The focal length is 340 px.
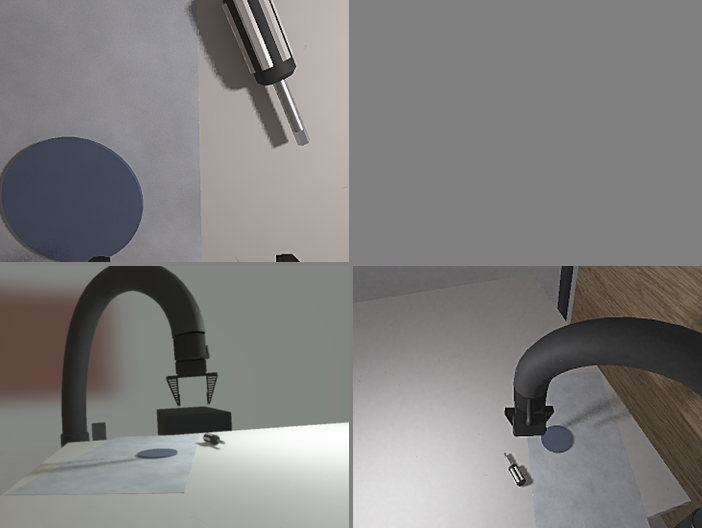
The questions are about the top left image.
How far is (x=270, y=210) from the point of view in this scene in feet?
0.778

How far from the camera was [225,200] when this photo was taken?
23.9cm

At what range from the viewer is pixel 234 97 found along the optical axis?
22.1 centimetres

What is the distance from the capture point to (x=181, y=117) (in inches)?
8.97

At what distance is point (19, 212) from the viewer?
0.252 metres

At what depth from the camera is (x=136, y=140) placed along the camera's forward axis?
23.5 centimetres

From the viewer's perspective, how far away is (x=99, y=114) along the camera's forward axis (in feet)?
0.766

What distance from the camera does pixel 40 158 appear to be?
0.790ft

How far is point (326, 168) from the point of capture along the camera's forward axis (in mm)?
225
